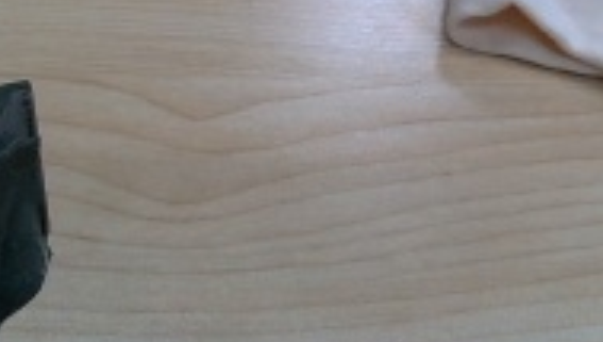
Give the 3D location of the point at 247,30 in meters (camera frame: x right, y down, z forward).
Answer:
(-0.015, -0.038, 0.184)

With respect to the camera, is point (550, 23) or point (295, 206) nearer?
point (295, 206)

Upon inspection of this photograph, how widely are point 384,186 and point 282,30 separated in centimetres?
5.7

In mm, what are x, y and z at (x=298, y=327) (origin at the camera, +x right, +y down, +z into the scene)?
(-1, 29, 132)

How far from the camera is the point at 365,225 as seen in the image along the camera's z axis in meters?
0.148

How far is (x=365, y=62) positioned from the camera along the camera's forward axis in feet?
0.596

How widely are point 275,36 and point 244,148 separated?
4.1 centimetres

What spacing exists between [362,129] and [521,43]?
0.057 m

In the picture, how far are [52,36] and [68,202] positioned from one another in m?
0.054

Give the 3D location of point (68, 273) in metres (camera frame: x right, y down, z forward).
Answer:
(-0.044, 0.019, 0.132)

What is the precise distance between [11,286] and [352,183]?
0.084 metres

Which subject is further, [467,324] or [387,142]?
[387,142]

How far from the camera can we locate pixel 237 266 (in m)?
0.138

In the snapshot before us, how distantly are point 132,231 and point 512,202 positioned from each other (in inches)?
3.26

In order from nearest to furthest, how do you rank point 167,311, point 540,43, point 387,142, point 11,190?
point 11,190, point 167,311, point 387,142, point 540,43

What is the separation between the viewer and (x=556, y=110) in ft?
0.586

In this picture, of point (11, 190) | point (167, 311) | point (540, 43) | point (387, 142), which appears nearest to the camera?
point (11, 190)

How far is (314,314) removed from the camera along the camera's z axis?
0.438 ft

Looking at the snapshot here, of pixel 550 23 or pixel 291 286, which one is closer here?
pixel 291 286

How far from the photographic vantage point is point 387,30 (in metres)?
0.191

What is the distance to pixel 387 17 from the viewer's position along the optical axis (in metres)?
0.195

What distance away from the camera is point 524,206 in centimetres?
15.7

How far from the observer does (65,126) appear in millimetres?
155
